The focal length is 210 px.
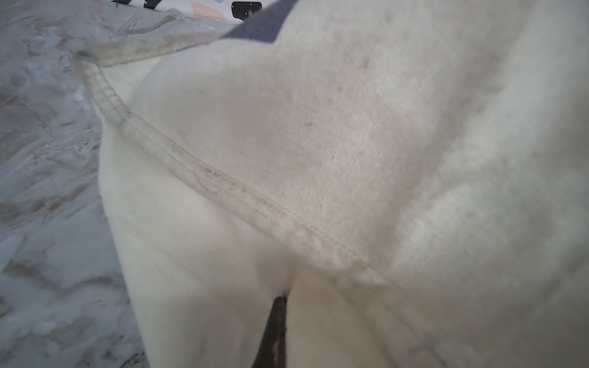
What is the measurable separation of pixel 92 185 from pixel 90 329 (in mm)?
110

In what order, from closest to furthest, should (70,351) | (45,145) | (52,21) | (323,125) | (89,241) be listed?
1. (323,125)
2. (70,351)
3. (89,241)
4. (45,145)
5. (52,21)

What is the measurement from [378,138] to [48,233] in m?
0.243

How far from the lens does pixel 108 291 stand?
0.155 metres

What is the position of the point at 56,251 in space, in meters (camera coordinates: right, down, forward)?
(-0.180, 0.042, 0.158)

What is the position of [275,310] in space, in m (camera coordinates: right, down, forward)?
(-0.006, 0.042, 0.079)

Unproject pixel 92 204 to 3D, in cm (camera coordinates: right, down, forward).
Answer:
(-17.2, 1.0, 17.9)

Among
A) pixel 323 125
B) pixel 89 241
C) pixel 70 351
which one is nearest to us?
pixel 323 125

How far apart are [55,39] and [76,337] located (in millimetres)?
314

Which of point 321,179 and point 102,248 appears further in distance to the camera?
point 102,248

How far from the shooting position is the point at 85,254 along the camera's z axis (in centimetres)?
16.2

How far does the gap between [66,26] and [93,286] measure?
312 millimetres

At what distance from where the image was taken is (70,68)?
232mm

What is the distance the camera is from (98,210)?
0.177m

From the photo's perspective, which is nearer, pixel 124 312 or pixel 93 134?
pixel 124 312

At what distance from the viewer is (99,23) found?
27.6cm

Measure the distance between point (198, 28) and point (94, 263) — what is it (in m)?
0.338

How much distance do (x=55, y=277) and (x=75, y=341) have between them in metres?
0.046

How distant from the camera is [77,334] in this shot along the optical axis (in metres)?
0.141

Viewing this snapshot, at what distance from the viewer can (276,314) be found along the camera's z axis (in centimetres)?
7.7

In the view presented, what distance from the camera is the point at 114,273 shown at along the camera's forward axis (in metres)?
0.161

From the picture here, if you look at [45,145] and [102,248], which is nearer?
[102,248]

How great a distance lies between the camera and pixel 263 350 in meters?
0.064
